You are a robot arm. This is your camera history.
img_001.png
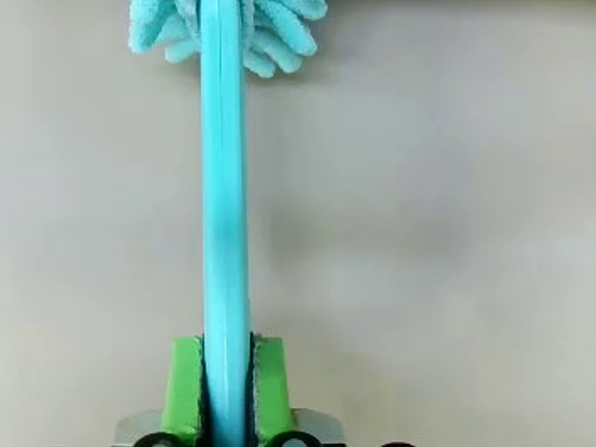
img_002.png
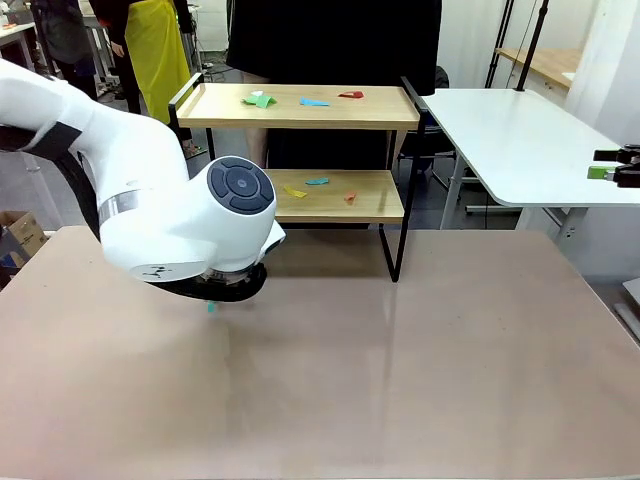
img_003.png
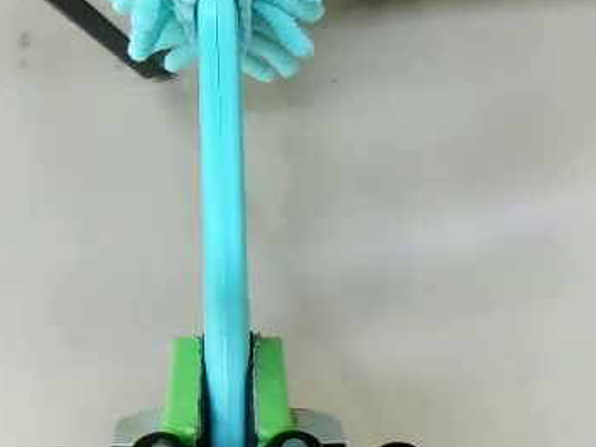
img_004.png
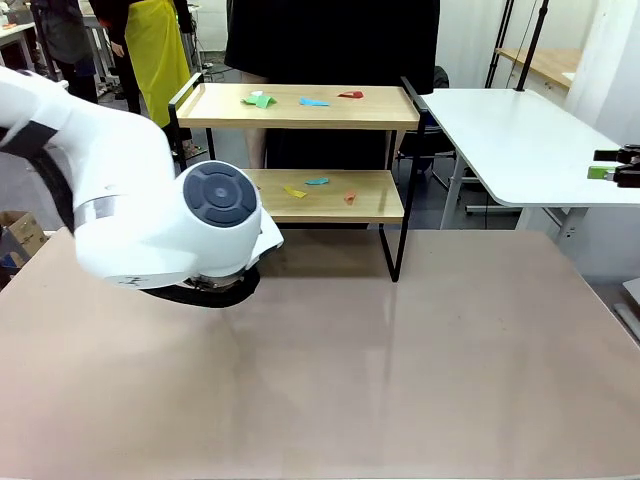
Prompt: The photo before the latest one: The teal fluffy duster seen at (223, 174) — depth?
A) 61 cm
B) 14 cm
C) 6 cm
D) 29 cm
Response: B) 14 cm

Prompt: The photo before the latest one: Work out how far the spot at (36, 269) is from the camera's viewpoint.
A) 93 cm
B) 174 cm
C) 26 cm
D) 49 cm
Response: C) 26 cm

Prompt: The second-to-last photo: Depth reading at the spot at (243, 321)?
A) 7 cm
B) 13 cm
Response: B) 13 cm

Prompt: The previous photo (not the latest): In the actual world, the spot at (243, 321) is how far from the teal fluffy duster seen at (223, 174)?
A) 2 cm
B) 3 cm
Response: B) 3 cm

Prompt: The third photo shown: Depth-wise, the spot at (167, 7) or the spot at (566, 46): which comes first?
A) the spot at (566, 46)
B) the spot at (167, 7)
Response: B) the spot at (167, 7)

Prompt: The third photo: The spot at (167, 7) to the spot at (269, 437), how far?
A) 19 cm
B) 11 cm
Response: B) 11 cm

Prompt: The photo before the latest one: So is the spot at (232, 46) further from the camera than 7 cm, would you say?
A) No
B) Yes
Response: B) Yes

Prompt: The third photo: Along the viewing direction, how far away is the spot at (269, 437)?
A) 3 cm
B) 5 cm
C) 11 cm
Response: C) 11 cm

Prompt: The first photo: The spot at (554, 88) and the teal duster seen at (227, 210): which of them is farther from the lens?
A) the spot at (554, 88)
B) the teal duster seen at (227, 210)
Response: A) the spot at (554, 88)

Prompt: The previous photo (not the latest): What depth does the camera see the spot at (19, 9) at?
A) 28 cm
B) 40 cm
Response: A) 28 cm

